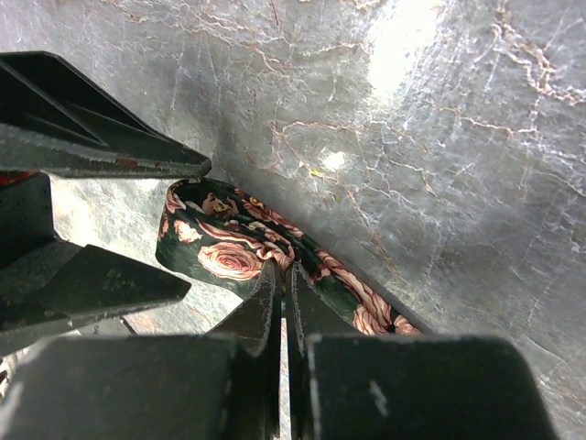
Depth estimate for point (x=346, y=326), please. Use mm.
~83 mm
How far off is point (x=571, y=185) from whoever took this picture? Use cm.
~9.1 cm
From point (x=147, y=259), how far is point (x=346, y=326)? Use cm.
~20.2 cm
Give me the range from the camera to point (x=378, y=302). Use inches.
~5.4 in
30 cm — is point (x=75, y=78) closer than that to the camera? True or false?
true
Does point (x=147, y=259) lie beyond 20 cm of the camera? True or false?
true
